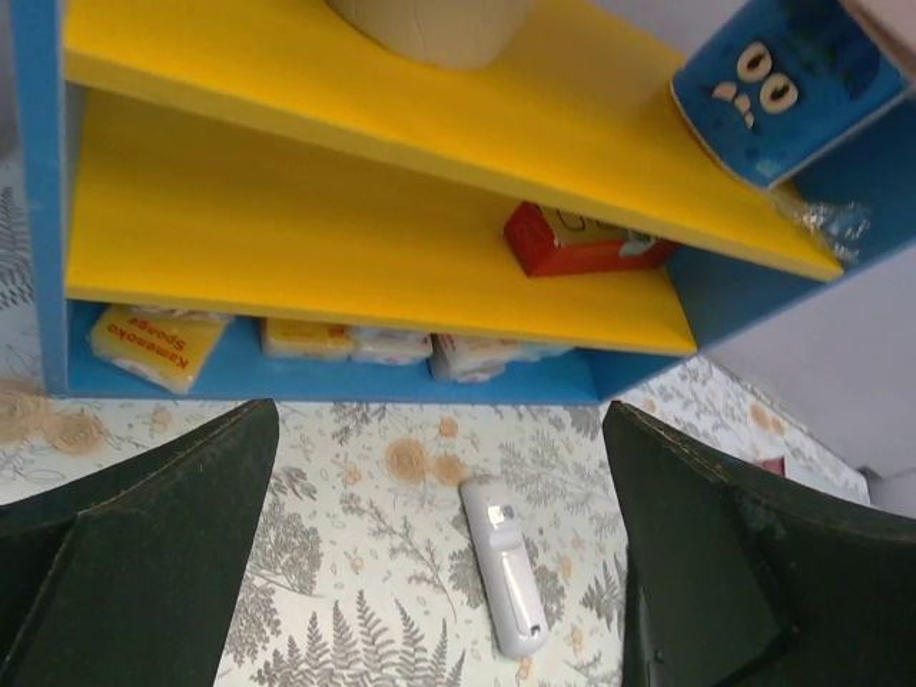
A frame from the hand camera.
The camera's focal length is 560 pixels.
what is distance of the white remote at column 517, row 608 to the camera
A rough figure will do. 44 centimetres
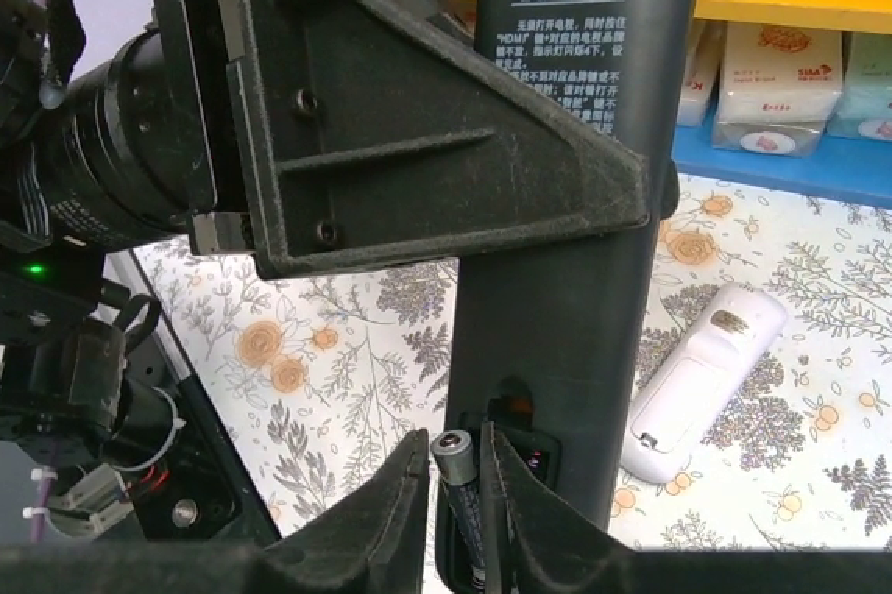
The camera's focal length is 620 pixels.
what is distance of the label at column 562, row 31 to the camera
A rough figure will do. 12 centimetres
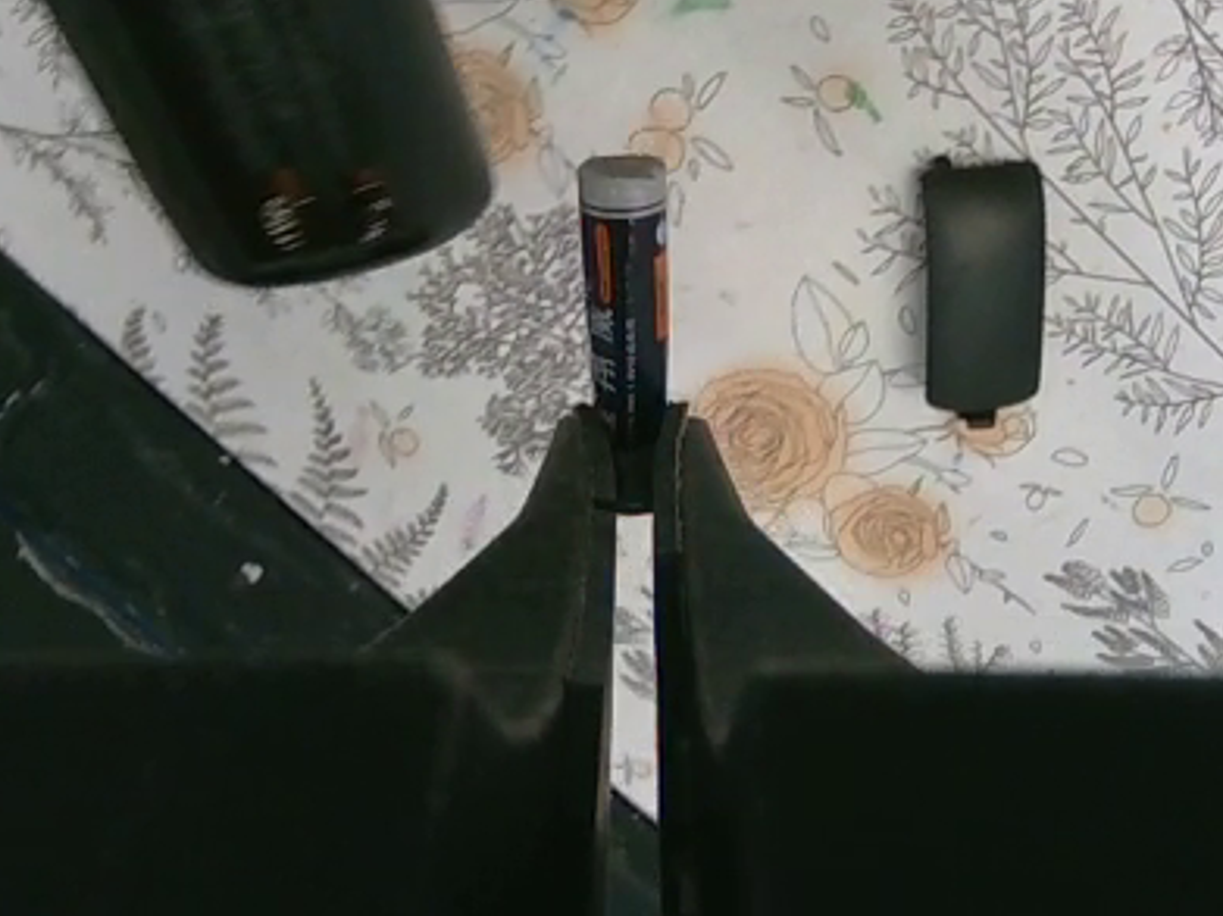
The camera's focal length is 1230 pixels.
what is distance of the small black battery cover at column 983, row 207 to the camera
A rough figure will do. 27 centimetres
